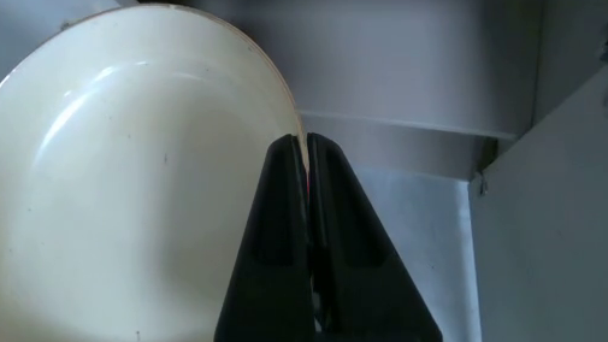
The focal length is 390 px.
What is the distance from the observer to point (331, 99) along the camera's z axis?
0.580 m

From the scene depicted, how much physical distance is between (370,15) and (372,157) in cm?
30.5

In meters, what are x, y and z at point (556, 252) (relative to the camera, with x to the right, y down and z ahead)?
(0.238, 0.076, 0.391)

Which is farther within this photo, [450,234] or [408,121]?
[450,234]

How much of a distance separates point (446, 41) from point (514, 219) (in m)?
0.255

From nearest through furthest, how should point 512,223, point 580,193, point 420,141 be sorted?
point 580,193, point 512,223, point 420,141

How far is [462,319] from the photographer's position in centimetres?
84.2

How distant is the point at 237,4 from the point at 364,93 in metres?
0.261

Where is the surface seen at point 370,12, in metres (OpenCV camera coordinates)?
(0.100, -0.240, 0.596)

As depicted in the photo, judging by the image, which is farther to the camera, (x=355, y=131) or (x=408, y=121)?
(x=355, y=131)

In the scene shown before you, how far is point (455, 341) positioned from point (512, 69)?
1.894 feet

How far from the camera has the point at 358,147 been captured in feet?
2.709

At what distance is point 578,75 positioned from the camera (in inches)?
15.25

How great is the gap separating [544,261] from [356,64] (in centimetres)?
34.1

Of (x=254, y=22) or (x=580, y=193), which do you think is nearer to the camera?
(x=580, y=193)

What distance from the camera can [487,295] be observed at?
25.94 inches

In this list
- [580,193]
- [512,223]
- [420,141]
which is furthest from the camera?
[420,141]

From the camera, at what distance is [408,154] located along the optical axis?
0.799 m

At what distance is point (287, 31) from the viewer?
614 mm

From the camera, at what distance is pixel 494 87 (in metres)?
0.533

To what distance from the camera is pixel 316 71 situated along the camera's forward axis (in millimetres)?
594

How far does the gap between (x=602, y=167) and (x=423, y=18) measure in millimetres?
347

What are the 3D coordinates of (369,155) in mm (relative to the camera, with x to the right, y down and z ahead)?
(132, -32, 817)
